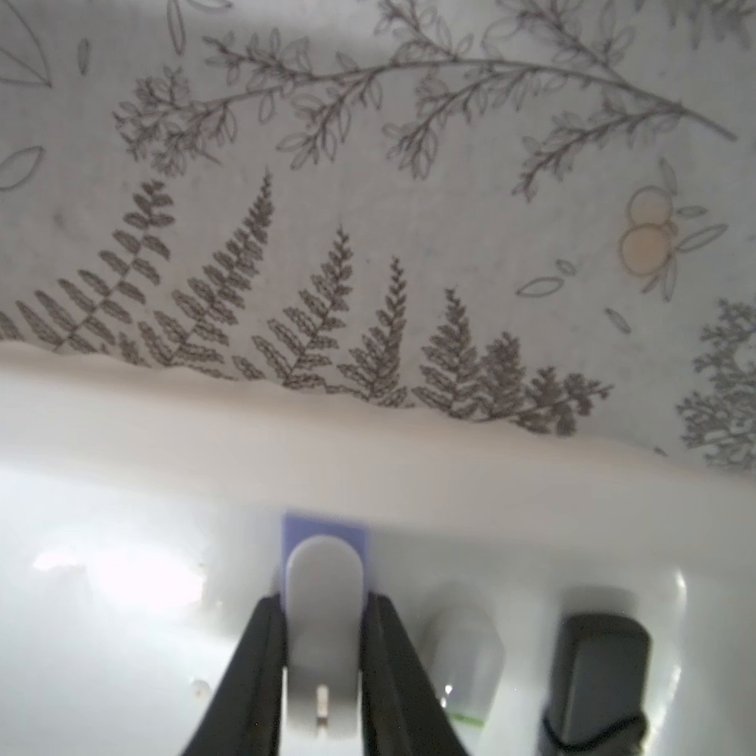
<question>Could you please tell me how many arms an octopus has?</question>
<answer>An octopus has eight arms.</answer>
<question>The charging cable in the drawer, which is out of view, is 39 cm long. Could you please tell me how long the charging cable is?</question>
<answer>It is 39 cm long.</answer>
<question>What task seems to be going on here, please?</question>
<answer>A gripper appears to be picking up or placing a small pale object in a white container.</answer>
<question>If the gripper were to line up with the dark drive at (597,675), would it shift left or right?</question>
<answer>right</answer>
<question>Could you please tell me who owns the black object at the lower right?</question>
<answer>Sorry, the photo can't show that.</answer>
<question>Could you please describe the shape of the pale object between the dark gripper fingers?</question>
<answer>It is elongated, with a rounded top end.</answer>
